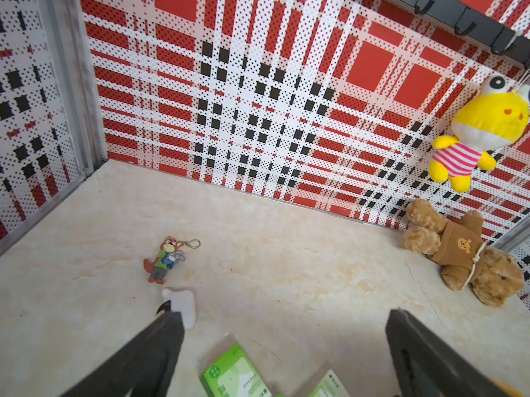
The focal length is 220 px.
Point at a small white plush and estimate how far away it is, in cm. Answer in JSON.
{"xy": [178, 299], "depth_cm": 31.7}
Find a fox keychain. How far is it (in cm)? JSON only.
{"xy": [169, 257], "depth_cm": 36.7}
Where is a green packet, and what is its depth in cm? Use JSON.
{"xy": [231, 378], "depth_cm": 26.9}
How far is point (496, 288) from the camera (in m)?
0.540
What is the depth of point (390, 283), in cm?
51.4
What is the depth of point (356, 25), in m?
0.404
